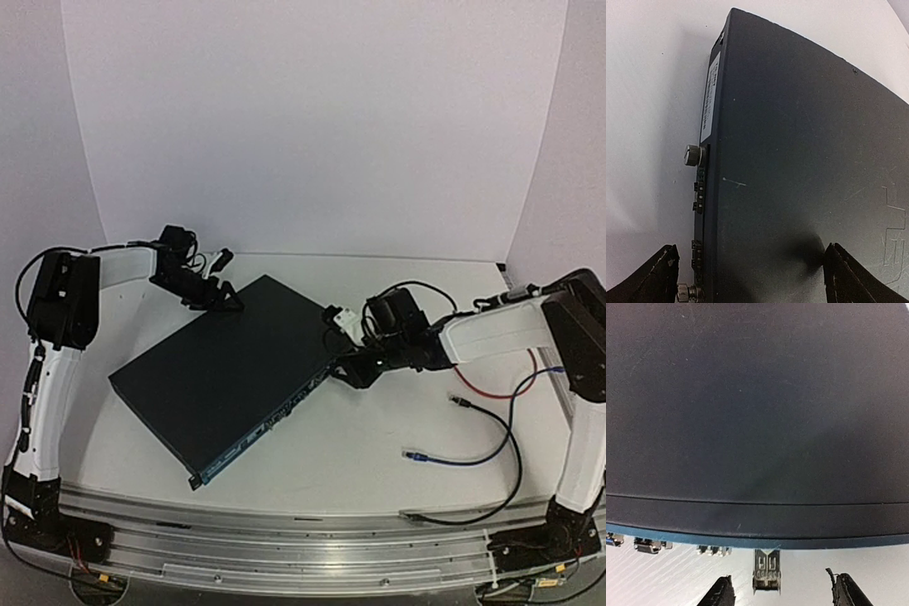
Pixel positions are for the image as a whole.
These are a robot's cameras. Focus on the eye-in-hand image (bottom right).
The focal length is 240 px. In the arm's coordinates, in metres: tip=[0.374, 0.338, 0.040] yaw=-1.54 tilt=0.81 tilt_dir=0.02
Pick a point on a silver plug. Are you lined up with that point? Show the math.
Silver plug: pixel (766, 569)
Where the gripper would land if lowered straight down: (782, 584)
Offset right in the picture ≈ -0.008 m
Offset up in the picture ≈ 0.007 m
Picture right, in the arm's axes = (cos(yaw), sin(yaw)) = (cos(-1.54), sin(-1.54)) = (0.031, -1.000)
Picture up, in the arm's axes = (-sin(yaw), cos(yaw)) = (1.000, 0.031)
Move = offset right * picture right + offset up * picture up = -0.008 * (0.031, -1.000) + 0.007 * (1.000, 0.031) = (0.007, 0.008) m
New position = tip + move = (0.374, 0.338) + (0.007, 0.008) = (0.381, 0.346) m
Length of the move = sqrt(0.007^2 + 0.008^2) = 0.011 m
Lined up (within 0.02 m)? 0.011 < 0.02, so yes
